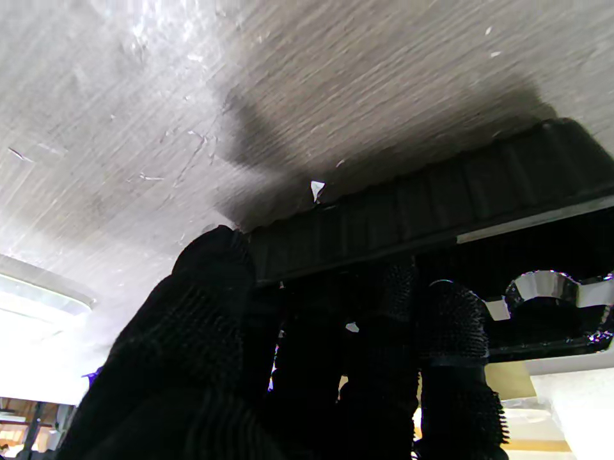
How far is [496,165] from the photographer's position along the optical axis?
0.319 feet

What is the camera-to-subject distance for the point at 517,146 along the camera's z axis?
9.8 cm

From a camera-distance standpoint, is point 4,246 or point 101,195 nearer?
point 101,195

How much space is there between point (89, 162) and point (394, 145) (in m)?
0.10

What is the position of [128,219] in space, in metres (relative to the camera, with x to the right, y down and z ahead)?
(-0.079, -0.005, 0.150)

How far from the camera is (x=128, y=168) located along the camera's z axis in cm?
12.2

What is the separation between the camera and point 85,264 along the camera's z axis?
0.616 feet

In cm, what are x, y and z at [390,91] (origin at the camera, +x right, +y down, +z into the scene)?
(2.2, -3.7, 9.7)

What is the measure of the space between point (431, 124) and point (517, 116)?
2.3cm

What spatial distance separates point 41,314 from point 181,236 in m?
0.16

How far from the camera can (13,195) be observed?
134mm

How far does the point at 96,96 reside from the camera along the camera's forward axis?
0.10m

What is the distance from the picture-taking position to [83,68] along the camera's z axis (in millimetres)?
88

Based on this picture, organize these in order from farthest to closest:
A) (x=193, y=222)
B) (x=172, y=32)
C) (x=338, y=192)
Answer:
(x=193, y=222)
(x=338, y=192)
(x=172, y=32)

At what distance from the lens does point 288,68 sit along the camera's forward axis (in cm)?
9.1

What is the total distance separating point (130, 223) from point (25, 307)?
0.14 metres

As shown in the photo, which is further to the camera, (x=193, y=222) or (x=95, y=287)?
(x=95, y=287)

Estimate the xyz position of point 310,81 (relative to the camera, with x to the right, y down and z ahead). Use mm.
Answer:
(1, -39, 94)

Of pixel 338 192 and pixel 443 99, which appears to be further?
pixel 338 192

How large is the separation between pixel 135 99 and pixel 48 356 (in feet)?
1.45

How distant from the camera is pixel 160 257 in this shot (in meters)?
0.18

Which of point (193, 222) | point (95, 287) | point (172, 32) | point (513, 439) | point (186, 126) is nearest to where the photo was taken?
point (172, 32)

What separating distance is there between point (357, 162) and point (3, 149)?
0.12 m
